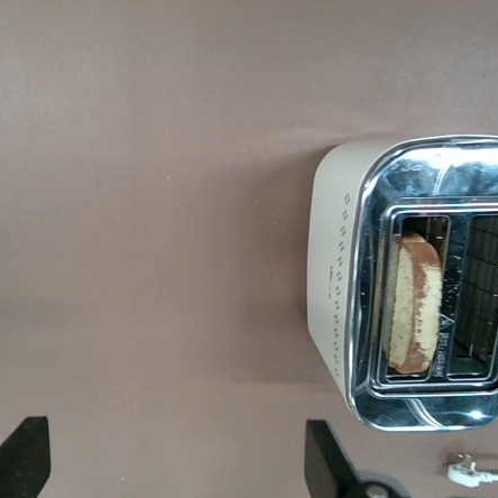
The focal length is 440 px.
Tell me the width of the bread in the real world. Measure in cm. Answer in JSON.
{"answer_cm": 3.3}
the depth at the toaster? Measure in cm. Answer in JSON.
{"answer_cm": 31.6}
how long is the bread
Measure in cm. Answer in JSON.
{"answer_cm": 10.8}
